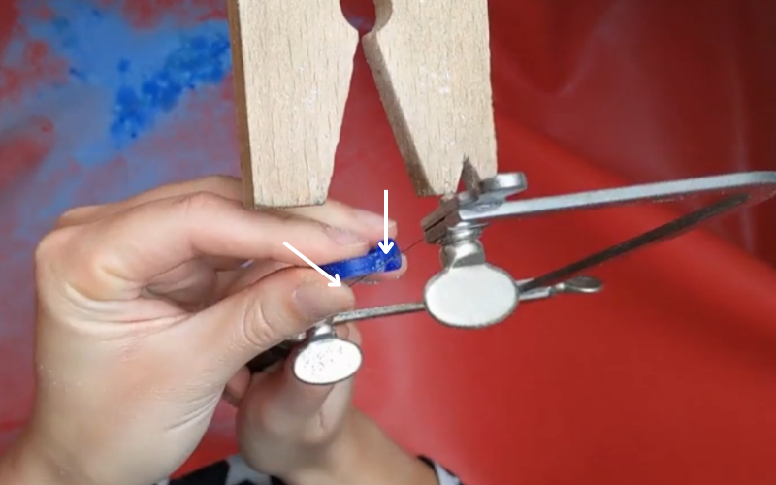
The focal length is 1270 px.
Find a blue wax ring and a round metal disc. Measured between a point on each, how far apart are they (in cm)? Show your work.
Blue wax ring: pixel (367, 263), depth ≈ 36.8 cm
Round metal disc: pixel (470, 296), depth ≈ 35.0 cm
Gap in the image plane ≈ 3.0 cm
Depth gap = 36.8 − 35.0 = 1.8 cm
Total distance = √(gap in the image plane² + depth gap²) = √(3.0² + 1.8²) = 3.5 cm
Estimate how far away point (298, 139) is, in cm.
34.1
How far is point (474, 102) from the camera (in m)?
0.355
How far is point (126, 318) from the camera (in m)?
0.389
